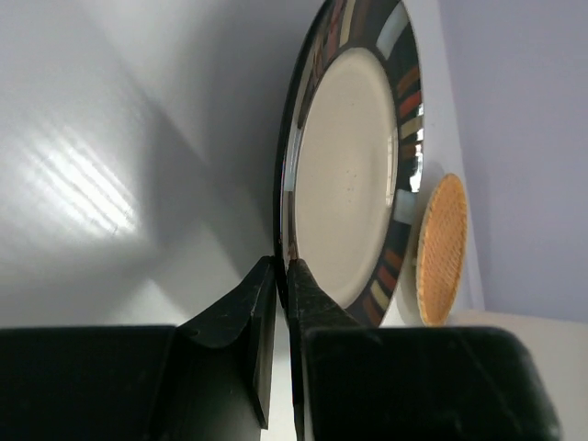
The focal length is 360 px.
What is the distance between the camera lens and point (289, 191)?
0.131 m

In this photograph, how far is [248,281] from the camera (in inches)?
4.45

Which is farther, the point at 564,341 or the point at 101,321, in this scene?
the point at 564,341

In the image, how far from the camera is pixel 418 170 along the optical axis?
273mm

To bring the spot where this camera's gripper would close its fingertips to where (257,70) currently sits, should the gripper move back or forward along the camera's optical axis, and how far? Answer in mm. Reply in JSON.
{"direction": "forward", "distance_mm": 25}

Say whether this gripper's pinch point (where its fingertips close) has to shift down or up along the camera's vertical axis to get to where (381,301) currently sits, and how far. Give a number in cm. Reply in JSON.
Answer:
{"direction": "down", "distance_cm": 3.9}

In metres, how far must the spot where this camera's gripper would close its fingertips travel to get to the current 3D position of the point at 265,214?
0.046

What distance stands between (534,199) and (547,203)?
1.9 cm

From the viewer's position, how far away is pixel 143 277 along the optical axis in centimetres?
13.8

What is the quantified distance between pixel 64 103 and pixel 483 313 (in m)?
0.487

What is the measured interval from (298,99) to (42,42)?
0.079 metres

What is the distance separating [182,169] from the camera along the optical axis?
0.147 metres

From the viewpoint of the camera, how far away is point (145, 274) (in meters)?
0.138

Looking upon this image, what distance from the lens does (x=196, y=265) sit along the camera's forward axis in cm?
15.7

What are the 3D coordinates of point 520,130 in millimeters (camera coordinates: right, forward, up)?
(296, 471, 126)

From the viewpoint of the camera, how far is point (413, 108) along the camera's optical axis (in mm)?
251

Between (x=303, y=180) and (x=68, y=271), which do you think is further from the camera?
(x=303, y=180)

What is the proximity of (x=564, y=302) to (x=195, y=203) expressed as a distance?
81.6cm

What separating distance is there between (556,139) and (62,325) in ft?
1.823

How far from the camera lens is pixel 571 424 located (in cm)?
32.8

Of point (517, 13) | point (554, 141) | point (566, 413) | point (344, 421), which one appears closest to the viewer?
point (344, 421)

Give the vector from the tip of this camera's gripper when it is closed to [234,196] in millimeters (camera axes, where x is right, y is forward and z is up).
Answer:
(-23, 21, 30)

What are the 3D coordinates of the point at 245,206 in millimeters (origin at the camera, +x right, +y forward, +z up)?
(-25, 177, 9)

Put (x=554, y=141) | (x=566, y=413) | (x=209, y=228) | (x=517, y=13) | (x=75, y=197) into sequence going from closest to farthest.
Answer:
(x=75, y=197)
(x=209, y=228)
(x=566, y=413)
(x=517, y=13)
(x=554, y=141)

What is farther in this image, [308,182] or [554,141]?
[554,141]

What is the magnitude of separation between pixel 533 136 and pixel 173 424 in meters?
0.559

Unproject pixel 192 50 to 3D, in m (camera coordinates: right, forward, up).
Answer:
(-0.042, 0.144, 0.071)
